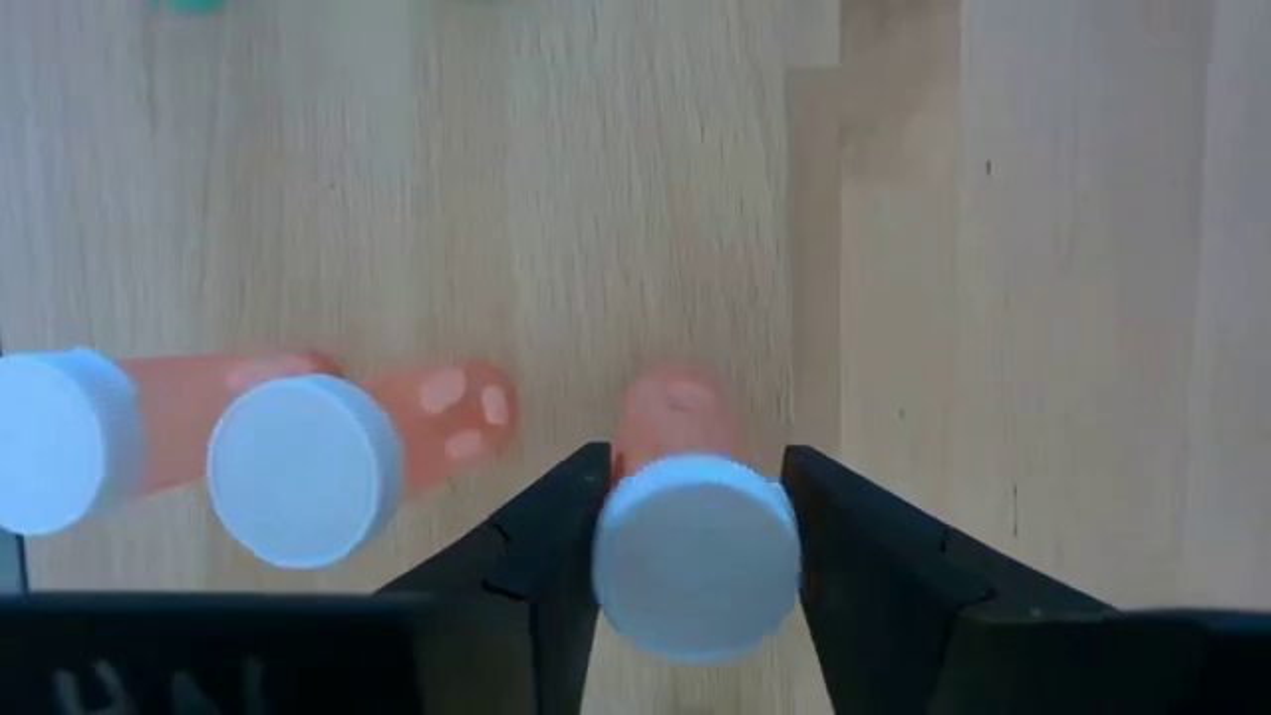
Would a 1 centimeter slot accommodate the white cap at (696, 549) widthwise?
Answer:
No.
